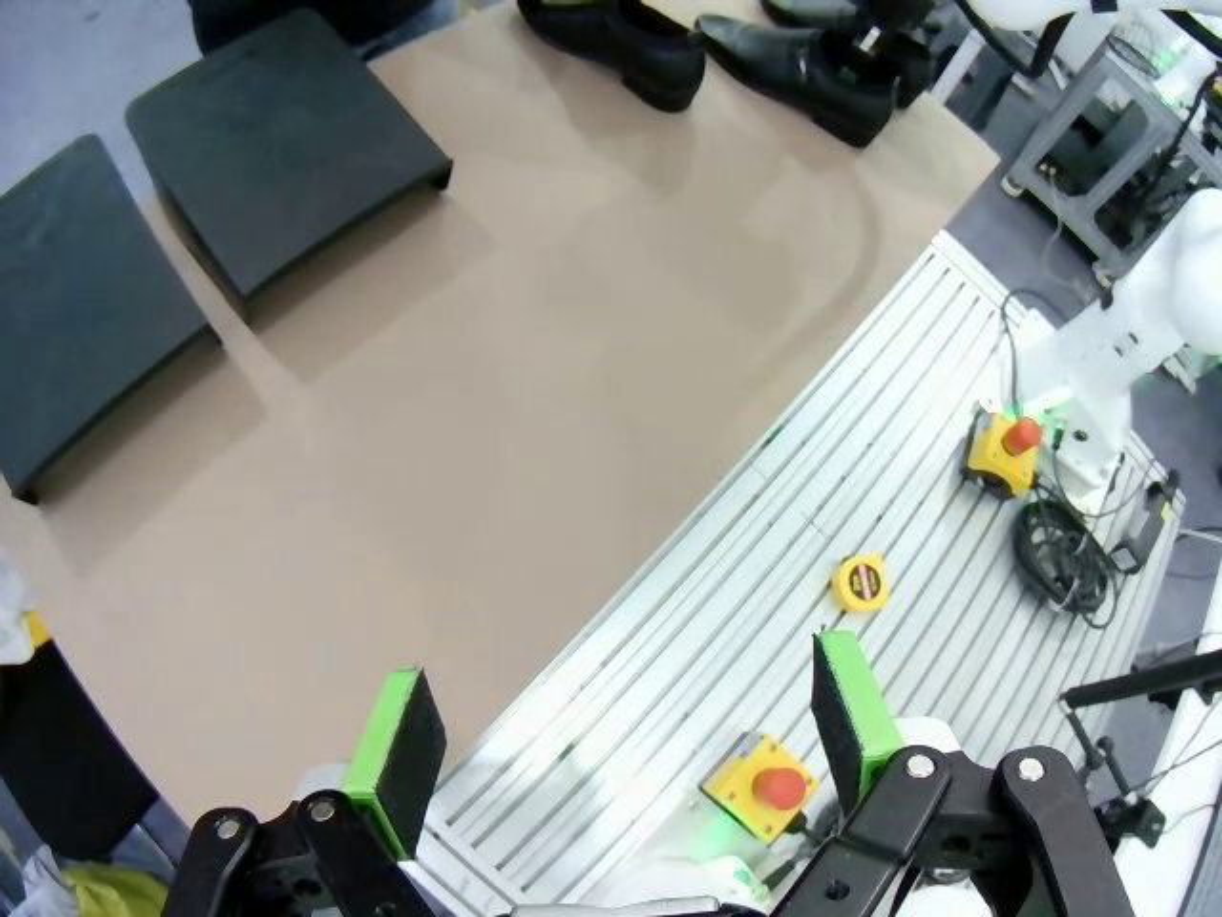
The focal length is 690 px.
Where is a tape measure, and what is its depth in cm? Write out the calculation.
Location: (862, 581)
Edge pixels: (860, 554), (860, 612)
Apparent size = 612 − 554 = 58 px
Real size ≈ 6.0 cm
Distance from the camera = focal length × real size ÷ apparent size = 690 × 6.0 ÷ 58 = 71.4 cm
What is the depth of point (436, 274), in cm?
57.9
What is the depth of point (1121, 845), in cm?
55.2
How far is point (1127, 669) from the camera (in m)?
0.72
